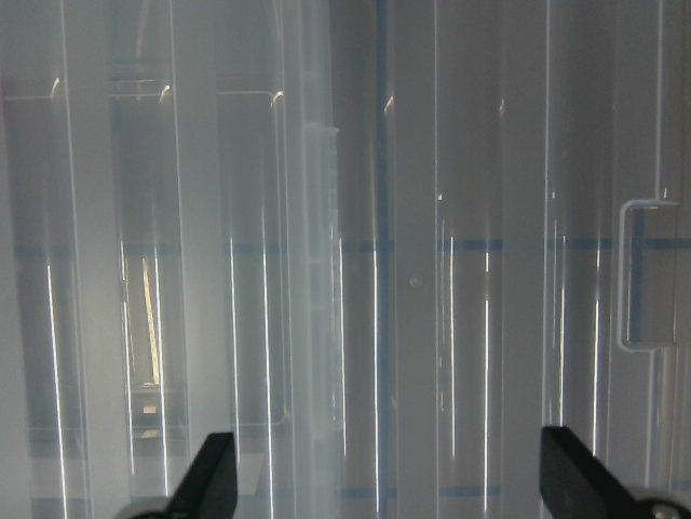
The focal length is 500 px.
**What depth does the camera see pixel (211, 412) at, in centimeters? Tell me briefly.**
Relative to the camera, pixel (211, 412) sits at a depth of 47.8 centimeters.

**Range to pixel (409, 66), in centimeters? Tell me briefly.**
Looking through the camera, pixel (409, 66) is about 45.6 centimeters away.

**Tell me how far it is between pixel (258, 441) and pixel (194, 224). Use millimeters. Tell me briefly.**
Pixel (258, 441) and pixel (194, 224) sit about 215 millimeters from each other.

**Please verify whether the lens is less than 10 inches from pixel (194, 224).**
No.

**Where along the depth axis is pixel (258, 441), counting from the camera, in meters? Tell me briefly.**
In this image, the depth of pixel (258, 441) is roughly 0.481 meters.

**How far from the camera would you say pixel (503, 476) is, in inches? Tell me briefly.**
Looking through the camera, pixel (503, 476) is about 19.2 inches away.

